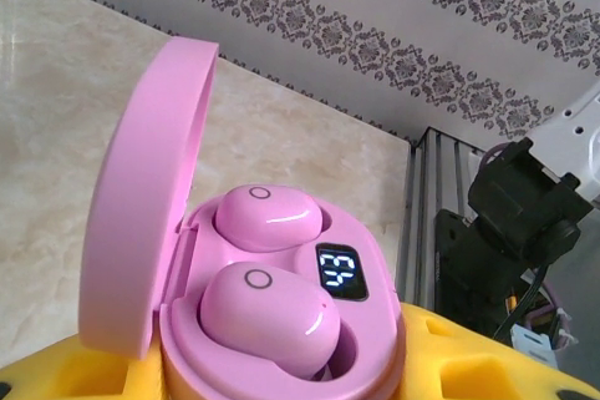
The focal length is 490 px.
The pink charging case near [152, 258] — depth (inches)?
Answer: Looks like 2.3 in.
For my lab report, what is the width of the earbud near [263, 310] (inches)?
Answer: That'd be about 0.5 in.
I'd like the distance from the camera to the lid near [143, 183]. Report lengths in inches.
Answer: Approximately 2.2 in.
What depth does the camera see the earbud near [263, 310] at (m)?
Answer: It's about 0.069 m away.
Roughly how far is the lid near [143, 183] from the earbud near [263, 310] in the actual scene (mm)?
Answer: They're about 26 mm apart.
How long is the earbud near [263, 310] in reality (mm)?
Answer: About 21 mm.
